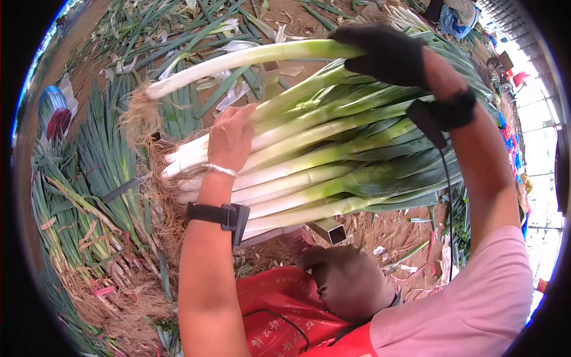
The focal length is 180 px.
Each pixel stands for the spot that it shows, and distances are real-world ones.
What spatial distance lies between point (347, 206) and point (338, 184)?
0.131 feet

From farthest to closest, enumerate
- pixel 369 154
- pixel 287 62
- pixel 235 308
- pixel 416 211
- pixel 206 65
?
pixel 416 211, pixel 287 62, pixel 369 154, pixel 206 65, pixel 235 308

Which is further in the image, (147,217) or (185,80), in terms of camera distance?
(147,217)

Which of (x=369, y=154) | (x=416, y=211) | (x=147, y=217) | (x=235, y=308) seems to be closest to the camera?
(x=235, y=308)

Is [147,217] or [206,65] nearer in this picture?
[206,65]

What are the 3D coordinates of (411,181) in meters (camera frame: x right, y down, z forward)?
(0.207, 0.015, 0.264)

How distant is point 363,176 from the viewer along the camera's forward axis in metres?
0.291

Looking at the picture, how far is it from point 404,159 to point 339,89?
0.170m

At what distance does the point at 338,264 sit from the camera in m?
0.295

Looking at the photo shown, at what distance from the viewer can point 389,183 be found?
0.901 feet

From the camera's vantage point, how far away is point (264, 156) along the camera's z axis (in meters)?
0.304

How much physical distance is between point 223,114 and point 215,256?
224 millimetres

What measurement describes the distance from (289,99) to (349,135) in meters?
0.120

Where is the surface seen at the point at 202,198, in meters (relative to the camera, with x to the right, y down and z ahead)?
(-0.124, 0.037, 0.235)

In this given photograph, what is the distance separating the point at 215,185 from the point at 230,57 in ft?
0.580

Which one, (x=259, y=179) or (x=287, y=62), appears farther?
(x=287, y=62)

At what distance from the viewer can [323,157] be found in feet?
0.987

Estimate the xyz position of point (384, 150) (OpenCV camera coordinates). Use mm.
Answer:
(160, -38, 283)

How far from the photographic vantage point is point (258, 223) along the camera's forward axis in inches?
13.10

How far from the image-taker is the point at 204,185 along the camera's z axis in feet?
0.808

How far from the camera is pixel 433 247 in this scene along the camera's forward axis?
2.645ft

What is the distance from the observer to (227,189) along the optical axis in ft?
0.833

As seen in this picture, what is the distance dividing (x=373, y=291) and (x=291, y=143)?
0.299 m
